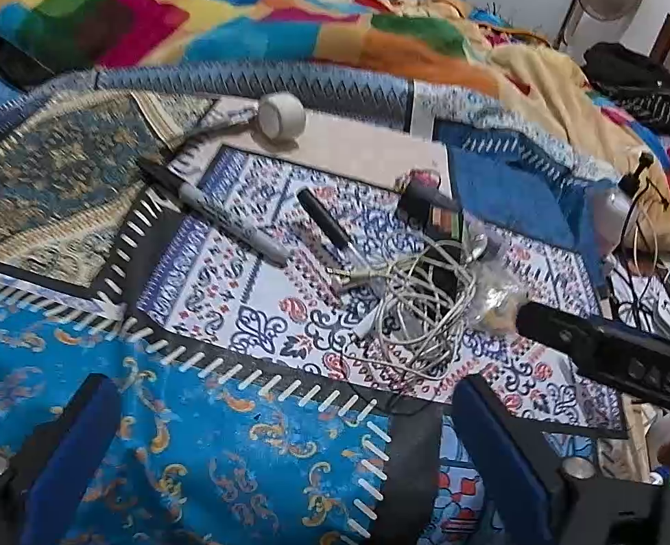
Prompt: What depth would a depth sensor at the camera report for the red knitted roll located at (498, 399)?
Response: Not in this picture.

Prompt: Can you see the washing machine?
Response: No.

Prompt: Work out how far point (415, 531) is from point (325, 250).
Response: Approx. 17 cm.

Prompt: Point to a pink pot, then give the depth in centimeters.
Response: Not in this picture.

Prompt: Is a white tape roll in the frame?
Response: Yes.

